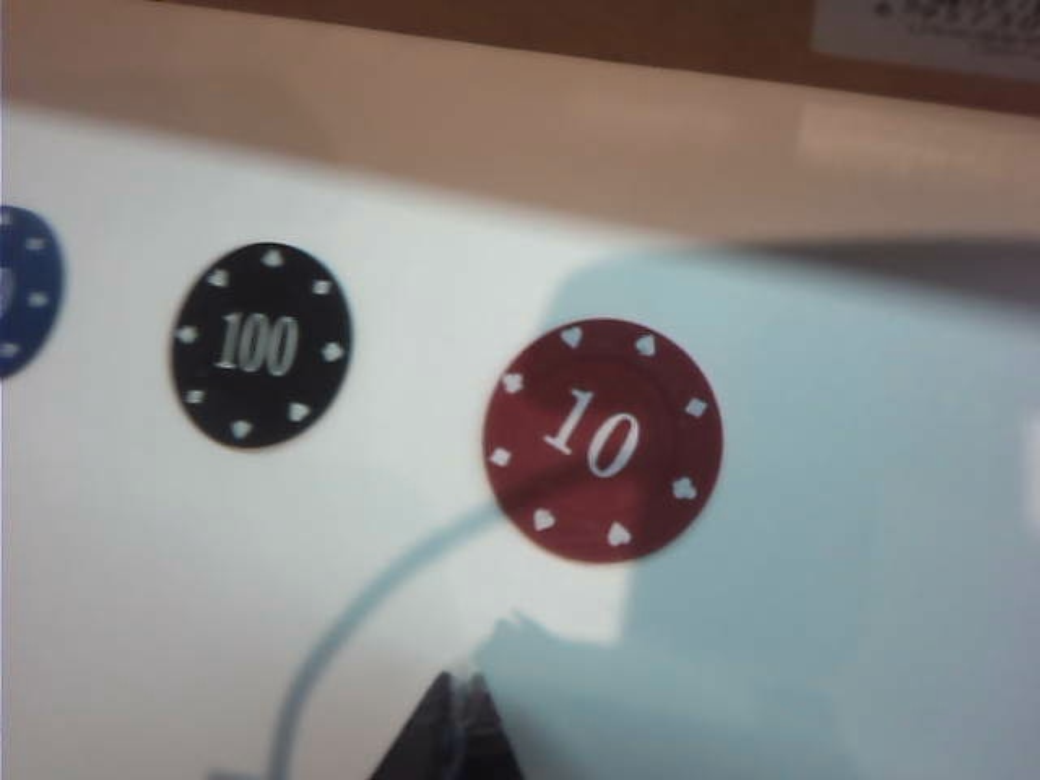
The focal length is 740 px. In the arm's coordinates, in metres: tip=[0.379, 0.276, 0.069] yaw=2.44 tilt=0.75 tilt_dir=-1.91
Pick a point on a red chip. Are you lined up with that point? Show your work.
Red chip: pixel (605, 421)
Where the gripper would land if lowered vertically: (521, 640)
Offset right in the image ≈ 0.014 m
Offset up in the image ≈ 0.034 m
Image right, in the arm's axes = (cos(yaw), sin(yaw)) = (cos(2.44), sin(2.44)) = (-0.764, 0.645)
Image up, in the arm's axes = (-sin(yaw), cos(yaw)) = (-0.645, -0.764)
Move = offset right × image right + offset up × image up = 0.014 × (-0.764, 0.645) + 0.034 × (-0.645, -0.764) = (-0.033, -0.017) m
Target = tip + move = (0.379, 0.276) + (-0.033, -0.017) = (0.346, 0.259) m
Distance to move = √((-0.033)² + (-0.017)²) = 0.037 m
Lined up (within 0.02 m)? 0.037 ≥ 0.02, so no
